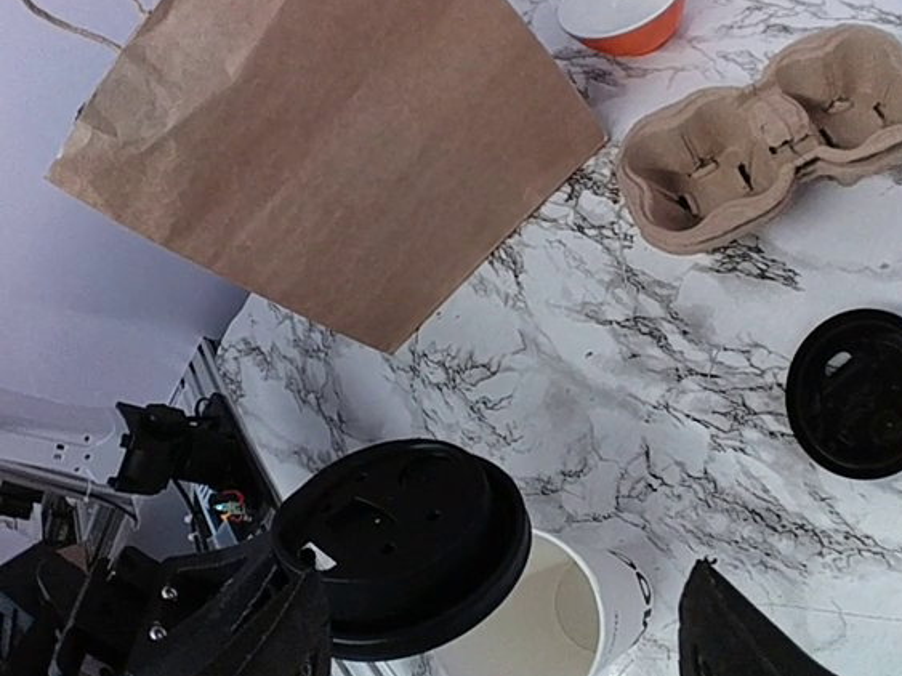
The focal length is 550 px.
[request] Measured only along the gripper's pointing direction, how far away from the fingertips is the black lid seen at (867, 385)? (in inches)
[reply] 5.9 inches.
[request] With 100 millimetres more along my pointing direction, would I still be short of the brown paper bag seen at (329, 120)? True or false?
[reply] True.
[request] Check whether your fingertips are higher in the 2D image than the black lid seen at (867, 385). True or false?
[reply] False.
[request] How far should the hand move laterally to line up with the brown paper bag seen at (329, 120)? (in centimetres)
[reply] 10.2 centimetres to the left.
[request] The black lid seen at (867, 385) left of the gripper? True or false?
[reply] False.
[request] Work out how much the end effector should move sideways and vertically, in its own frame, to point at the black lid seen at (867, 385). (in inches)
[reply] 7.8 inches to the right / 2.1 inches down.
